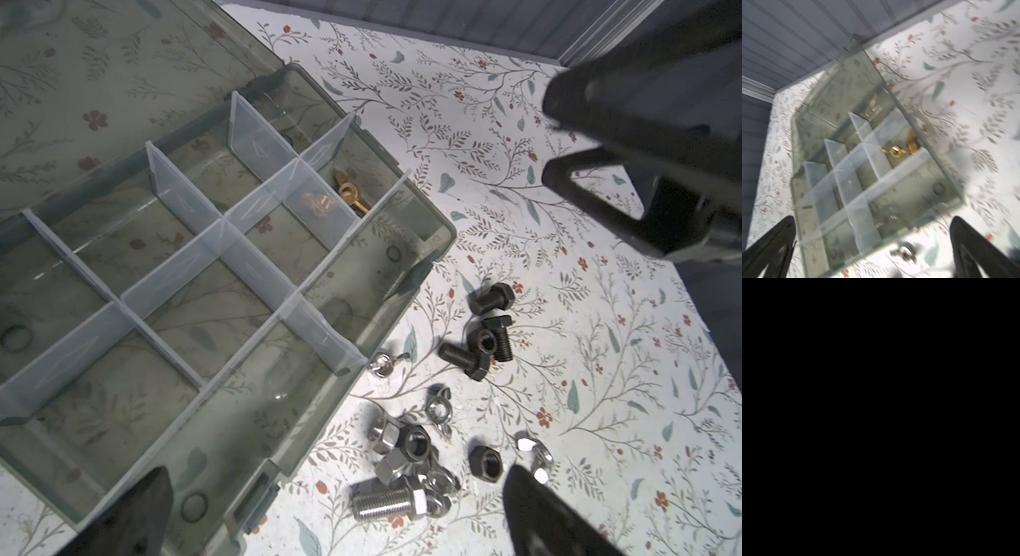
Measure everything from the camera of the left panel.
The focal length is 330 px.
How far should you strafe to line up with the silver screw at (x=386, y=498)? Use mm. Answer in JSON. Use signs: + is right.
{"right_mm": 34}
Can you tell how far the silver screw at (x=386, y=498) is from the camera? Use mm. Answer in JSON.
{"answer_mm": 230}
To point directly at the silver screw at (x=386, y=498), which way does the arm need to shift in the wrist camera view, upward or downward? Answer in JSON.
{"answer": "down"}
